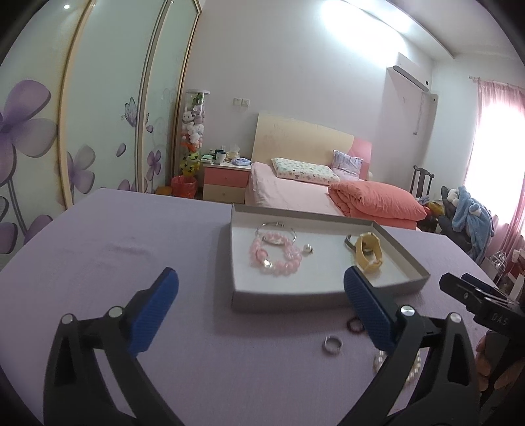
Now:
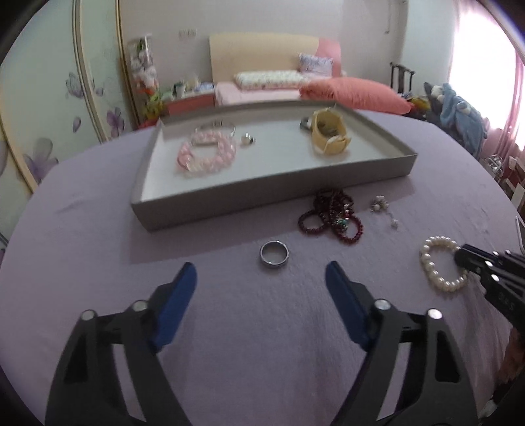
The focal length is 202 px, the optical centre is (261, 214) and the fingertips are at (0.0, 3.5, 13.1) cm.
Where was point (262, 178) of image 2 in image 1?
[326, 293]
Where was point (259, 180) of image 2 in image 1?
[324, 294]
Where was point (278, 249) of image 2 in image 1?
[335, 342]
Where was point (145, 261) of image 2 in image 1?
[233, 335]
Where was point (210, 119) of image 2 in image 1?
[274, 219]
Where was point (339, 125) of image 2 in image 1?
[376, 247]
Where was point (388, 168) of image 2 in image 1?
[408, 287]
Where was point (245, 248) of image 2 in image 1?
[312, 339]
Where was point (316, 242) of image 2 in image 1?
[358, 338]
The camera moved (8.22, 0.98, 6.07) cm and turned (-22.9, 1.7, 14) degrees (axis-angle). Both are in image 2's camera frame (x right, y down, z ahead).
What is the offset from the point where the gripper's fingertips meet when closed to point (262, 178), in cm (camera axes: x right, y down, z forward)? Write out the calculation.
In image 1: (326, 293)
Lens distortion: too large to triangulate
Depth ≈ 15.7 cm
Right of the camera = (x − centre x) × depth ÷ focal length = (262 − 261) × 15.7 ÷ 202 = 0.1 cm
Down from the camera = (y − centre y) × depth ÷ focal length = (178 − 214) × 15.7 ÷ 202 = -2.8 cm
Offset = (right, down, depth) − fingertips = (0.1, -2.8, 15.7) − (0.0, 3.5, 13.1) = (0.1, -6.3, 2.6) cm
Is that point where the fingertips would close? no
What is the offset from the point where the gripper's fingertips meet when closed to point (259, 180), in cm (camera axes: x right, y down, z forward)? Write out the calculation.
In image 1: (324, 294)
Lens distortion: too large to triangulate
Depth ≈ 15.7 cm
Right of the camera = (x − centre x) × depth ÷ focal length = (259 − 261) × 15.7 ÷ 202 = -0.2 cm
Down from the camera = (y − centre y) × depth ÷ focal length = (180 − 214) × 15.7 ÷ 202 = -2.6 cm
Offset = (right, down, depth) − fingertips = (-0.2, -2.6, 15.7) − (0.0, 3.5, 13.1) = (-0.2, -6.1, 2.6) cm
Is that point where the fingertips would close? no
